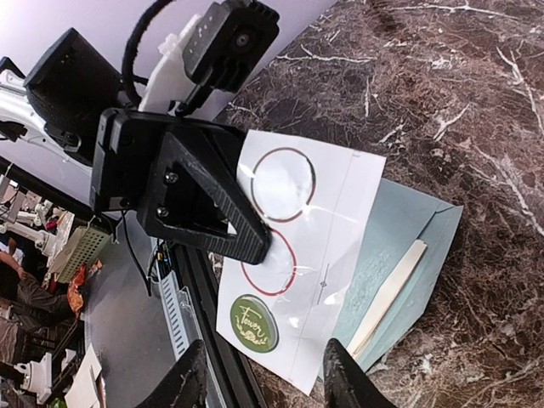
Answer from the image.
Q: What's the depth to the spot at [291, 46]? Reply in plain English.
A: Seen from the camera, the spot at [291, 46] lies at a depth of 61.8cm.
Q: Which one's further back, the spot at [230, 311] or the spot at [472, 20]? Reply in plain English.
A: Looking at the spot at [230, 311] and the spot at [472, 20], the one further back is the spot at [472, 20].
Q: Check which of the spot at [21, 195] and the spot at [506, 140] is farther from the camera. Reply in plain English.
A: Seen from the camera, of the spot at [21, 195] and the spot at [506, 140] the further one is the spot at [21, 195].
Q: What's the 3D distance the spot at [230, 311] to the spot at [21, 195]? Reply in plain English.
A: A string stretched from the spot at [230, 311] to the spot at [21, 195] would measure 89.8cm.
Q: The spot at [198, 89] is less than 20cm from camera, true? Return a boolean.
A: true
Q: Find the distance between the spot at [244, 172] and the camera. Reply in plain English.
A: The camera is separated from the spot at [244, 172] by 13.2cm.
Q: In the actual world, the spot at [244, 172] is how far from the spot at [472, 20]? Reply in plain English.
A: Straight-line distance, the spot at [244, 172] to the spot at [472, 20]: 47.9cm.
